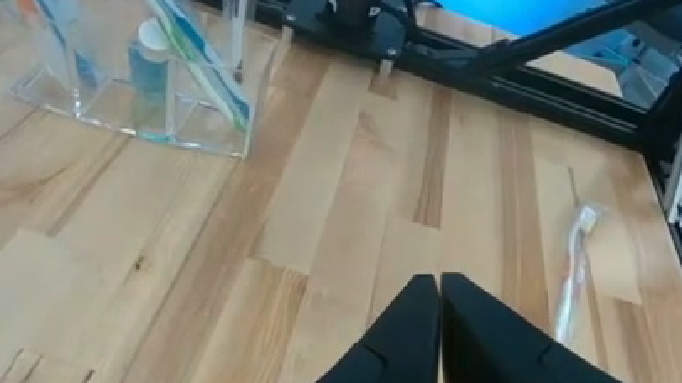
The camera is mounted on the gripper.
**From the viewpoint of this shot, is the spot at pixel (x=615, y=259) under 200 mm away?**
No.

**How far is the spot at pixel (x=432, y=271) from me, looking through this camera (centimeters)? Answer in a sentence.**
From where the picture was taken, the spot at pixel (x=432, y=271) is about 39.6 cm away.

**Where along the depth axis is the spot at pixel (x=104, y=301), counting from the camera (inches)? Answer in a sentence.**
Along the camera's viewing axis, the spot at pixel (x=104, y=301) is 12.8 in out.

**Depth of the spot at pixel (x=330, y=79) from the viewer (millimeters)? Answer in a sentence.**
The estimated depth of the spot at pixel (x=330, y=79) from the camera is 539 mm.

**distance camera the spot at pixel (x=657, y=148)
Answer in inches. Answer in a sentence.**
From the lens, the spot at pixel (x=657, y=148) is about 22.6 in away.

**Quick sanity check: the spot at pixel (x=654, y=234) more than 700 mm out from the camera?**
No.

